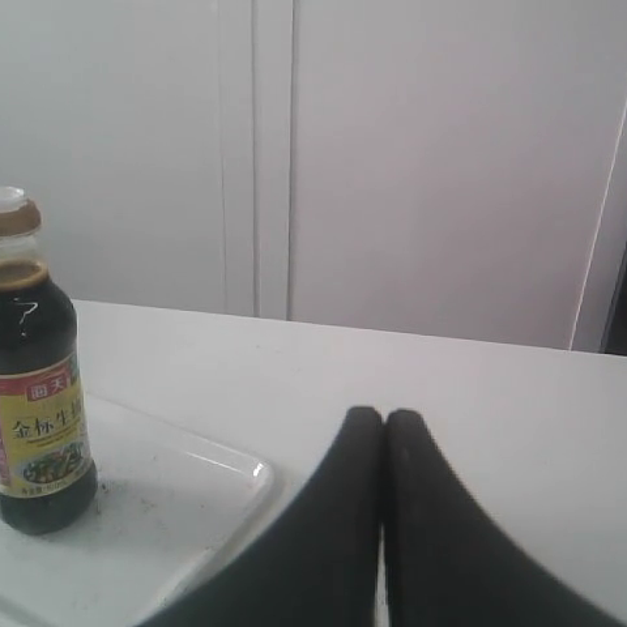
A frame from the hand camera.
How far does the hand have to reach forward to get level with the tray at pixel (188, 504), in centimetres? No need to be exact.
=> 29 cm in the pointing direction.
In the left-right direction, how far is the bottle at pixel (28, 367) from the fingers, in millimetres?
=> That's 214 mm to the left.
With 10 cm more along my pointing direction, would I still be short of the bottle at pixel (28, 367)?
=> Yes
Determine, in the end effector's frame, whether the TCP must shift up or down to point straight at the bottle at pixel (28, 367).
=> Move the gripper down.
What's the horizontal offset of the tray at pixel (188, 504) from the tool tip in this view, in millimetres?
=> About 141 mm to the left, I think.
